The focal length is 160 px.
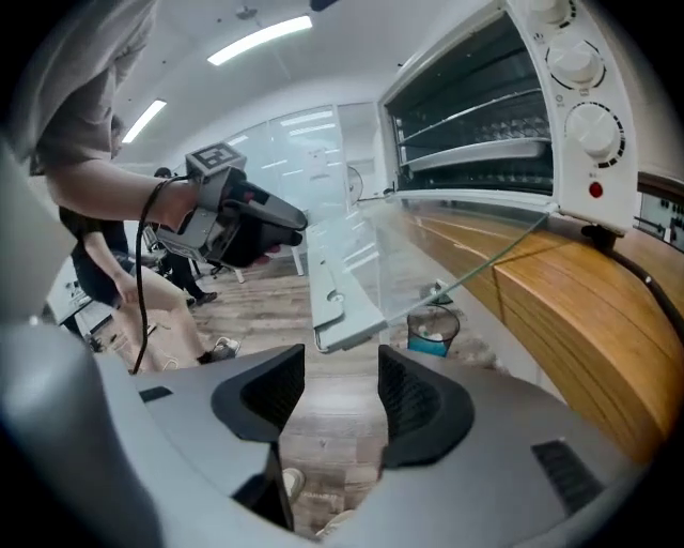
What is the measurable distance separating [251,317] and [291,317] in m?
0.397

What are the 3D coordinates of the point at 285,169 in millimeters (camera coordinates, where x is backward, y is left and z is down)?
(-2334, 930, -1629)

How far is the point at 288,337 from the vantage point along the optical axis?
3.481 ft

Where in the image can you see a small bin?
(434, 332)

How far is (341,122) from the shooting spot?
7.392 ft

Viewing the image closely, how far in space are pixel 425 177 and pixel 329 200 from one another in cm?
246.8

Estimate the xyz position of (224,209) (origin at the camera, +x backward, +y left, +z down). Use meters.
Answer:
(-0.160, 0.139, -0.070)

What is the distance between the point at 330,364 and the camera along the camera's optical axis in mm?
835

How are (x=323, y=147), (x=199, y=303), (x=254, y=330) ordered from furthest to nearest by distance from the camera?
(x=323, y=147)
(x=199, y=303)
(x=254, y=330)

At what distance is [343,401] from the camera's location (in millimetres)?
636

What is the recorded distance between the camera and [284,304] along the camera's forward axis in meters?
1.451

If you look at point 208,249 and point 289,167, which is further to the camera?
point 289,167

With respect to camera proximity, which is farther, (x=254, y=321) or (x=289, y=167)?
(x=289, y=167)

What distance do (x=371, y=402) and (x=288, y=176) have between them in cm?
296.6

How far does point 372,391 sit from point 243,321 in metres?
1.199

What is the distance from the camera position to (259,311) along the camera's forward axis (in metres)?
1.373

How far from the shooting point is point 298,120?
6.593 ft

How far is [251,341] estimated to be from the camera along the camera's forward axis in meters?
1.042
